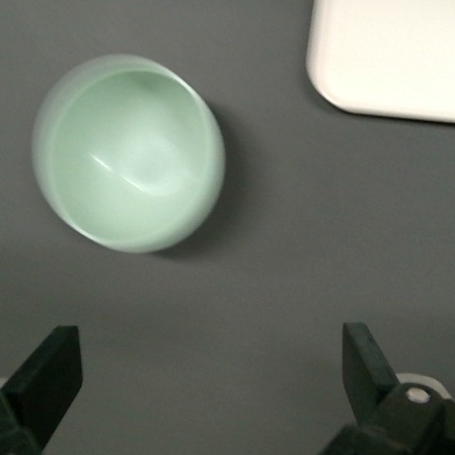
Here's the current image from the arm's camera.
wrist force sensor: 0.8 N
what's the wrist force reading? The wrist force sensor reads 0.8 N.
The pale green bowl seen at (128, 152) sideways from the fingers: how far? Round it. 8 cm left.
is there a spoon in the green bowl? No, there's no spoon in the bowl.
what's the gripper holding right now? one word Nothing
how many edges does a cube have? A cube has 12 edges.
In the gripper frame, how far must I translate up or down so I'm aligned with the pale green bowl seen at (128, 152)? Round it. 7 cm up.
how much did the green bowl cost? Can't tell from a photo.
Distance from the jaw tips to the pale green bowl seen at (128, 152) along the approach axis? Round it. ~22 cm.
